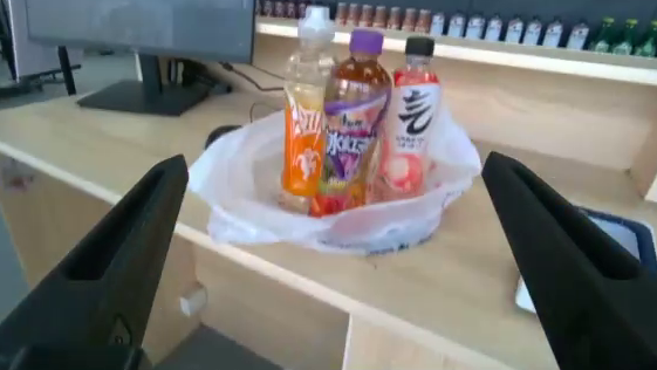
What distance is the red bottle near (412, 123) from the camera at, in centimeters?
41.9 centimeters
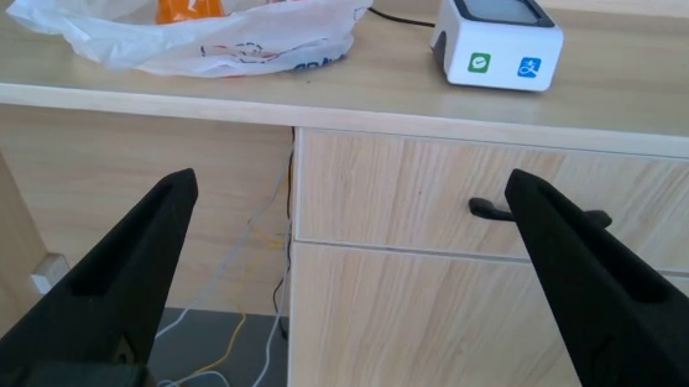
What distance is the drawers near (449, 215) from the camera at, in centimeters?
39.3 centimeters
